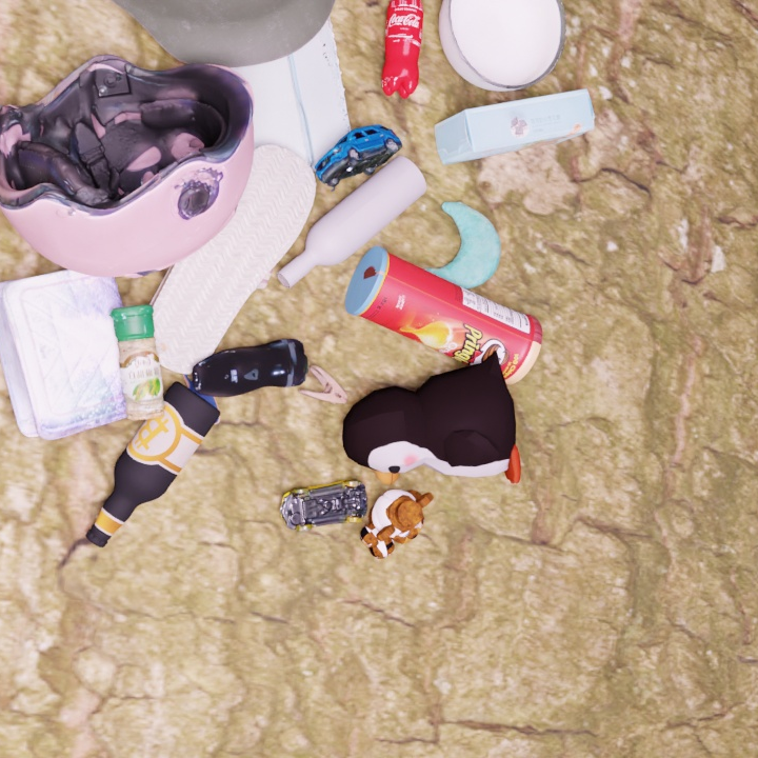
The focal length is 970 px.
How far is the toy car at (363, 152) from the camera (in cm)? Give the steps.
Edge pixels: (323, 183), (389, 129)
Real size across the line of sight ≈ 9.3 cm
Size in the image = sqrt((389 - 323)^2 + (183 - 129)^2) = 85 px
Distance = focal length * real size / size in the image = 970 * 9.3 / 85 = 106.1 cm
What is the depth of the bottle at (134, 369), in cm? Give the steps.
Edge pixels: (130, 305), (147, 419)
Real size across the line of sight ≈ 11.2 cm
Size in the image = sqrt((147 - 130)^2 + (419 - 305)^2) = 115 px
Distance = focal length * real size / size in the image = 970 * 11.2 / 115 = 94.5 cm
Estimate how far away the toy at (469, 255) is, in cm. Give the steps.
Edge pixels: (473, 208), (458, 285)
Real size across the line of sight ≈ 9.2 cm
Size in the image = sqrt((473 - 458)^2 + (285 - 208)^2) = 78 px
Distance = focal length * real size / size in the image = 970 * 9.2 / 78 = 114.4 cm
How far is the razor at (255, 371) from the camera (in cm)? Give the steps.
Edge pixels: (188, 378), (307, 359)
Real size across the line of sight ≈ 12.7 cm
Size in the image = sqrt((307 - 188)^2 + (378 - 359)^2) = 121 px
Distance = focal length * real size / size in the image = 970 * 12.7 / 121 = 101.8 cm
